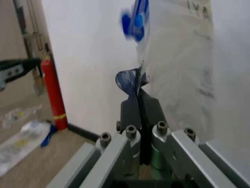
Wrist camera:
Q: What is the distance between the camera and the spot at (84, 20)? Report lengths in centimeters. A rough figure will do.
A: About 65 centimeters.
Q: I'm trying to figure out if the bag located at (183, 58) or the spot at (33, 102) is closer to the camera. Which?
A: The bag located at (183, 58) is closer.
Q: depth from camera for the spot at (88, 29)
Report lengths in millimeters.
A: Somewhere near 645 millimeters.
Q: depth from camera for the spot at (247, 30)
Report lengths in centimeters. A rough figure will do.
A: Roughly 35 centimeters.
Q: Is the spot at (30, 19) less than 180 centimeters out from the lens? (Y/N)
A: N
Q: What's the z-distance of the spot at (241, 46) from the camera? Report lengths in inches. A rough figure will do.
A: Close to 14 inches.
